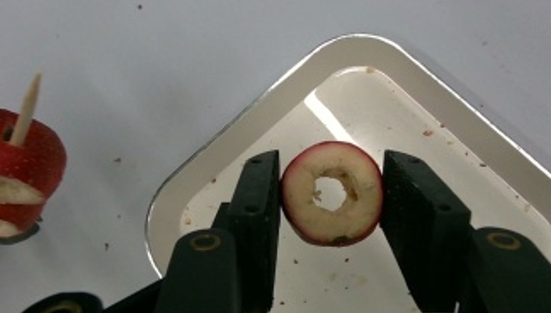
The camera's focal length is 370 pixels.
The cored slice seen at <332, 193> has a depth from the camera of 0.172 metres.
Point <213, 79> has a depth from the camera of 0.212 metres.
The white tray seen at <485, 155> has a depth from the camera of 0.155 metres.
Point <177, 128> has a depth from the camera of 0.210 metres.
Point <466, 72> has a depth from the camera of 0.172 metres.
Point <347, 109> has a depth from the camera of 0.182 metres.
